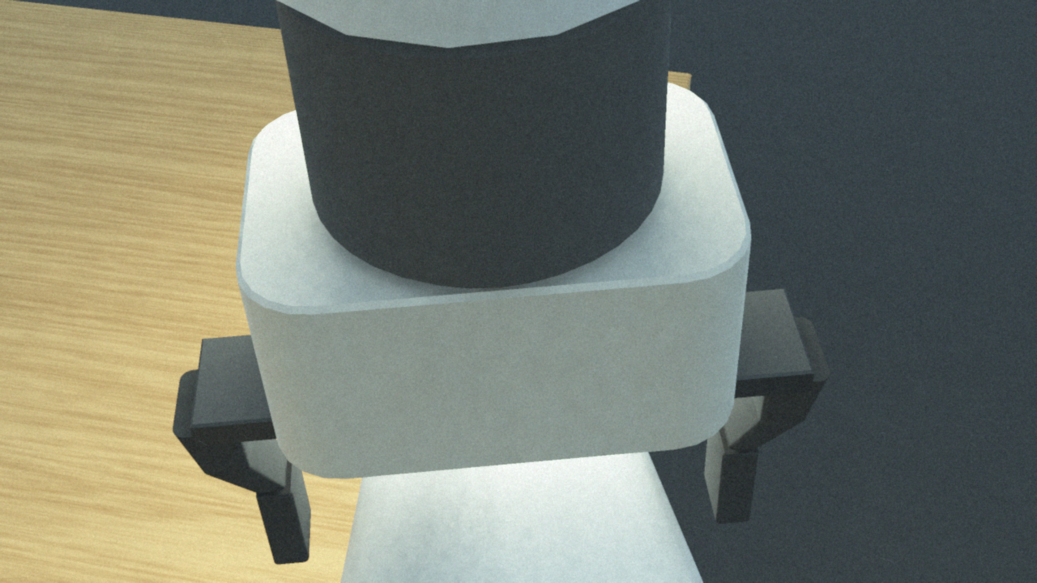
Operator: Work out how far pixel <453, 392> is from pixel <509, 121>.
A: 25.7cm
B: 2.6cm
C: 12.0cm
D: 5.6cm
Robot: D
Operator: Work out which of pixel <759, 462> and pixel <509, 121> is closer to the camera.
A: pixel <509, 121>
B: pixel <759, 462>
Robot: A
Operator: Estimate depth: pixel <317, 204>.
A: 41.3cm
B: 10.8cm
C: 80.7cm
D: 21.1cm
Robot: D
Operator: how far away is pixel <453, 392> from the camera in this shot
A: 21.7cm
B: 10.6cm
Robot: A
